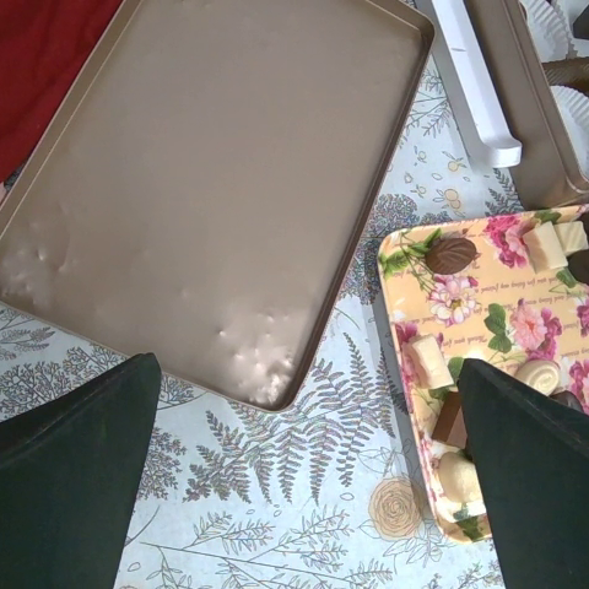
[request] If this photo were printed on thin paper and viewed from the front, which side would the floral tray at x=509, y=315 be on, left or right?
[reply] Right.
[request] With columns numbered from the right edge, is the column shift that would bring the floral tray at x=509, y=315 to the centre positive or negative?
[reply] Positive.
